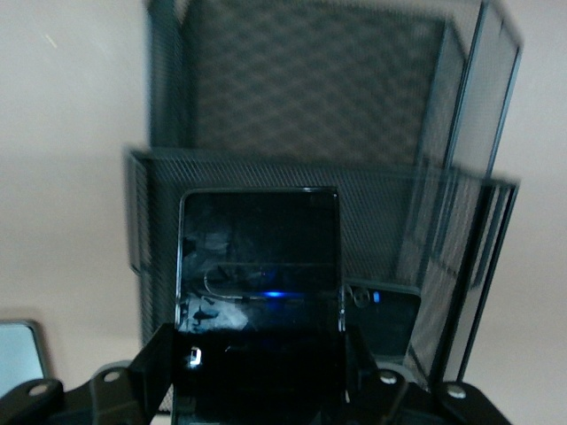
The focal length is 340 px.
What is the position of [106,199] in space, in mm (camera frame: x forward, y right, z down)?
(364, -191, -15)

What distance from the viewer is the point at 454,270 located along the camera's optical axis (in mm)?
281

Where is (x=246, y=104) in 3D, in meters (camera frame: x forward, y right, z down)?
(0.345, -0.039, -0.110)

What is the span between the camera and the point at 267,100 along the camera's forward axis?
34.5cm

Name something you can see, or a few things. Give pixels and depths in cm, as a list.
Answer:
- black square flip phone [260, 284]: 14.1 cm

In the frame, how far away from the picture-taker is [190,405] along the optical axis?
0.459 ft

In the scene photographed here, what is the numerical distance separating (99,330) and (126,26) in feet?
1.105

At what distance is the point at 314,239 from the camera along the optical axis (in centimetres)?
14.2

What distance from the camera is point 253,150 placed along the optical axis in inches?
14.12

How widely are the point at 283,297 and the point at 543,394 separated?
0.554 m

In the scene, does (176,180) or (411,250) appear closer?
(176,180)

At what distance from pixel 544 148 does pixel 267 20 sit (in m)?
0.335

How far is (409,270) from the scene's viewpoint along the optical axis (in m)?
0.378

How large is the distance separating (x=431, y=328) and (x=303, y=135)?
0.224 m

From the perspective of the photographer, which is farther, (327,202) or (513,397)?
(513,397)

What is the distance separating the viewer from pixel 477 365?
46.4 centimetres

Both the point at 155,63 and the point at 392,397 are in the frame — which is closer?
the point at 392,397

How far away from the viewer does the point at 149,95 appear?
217mm
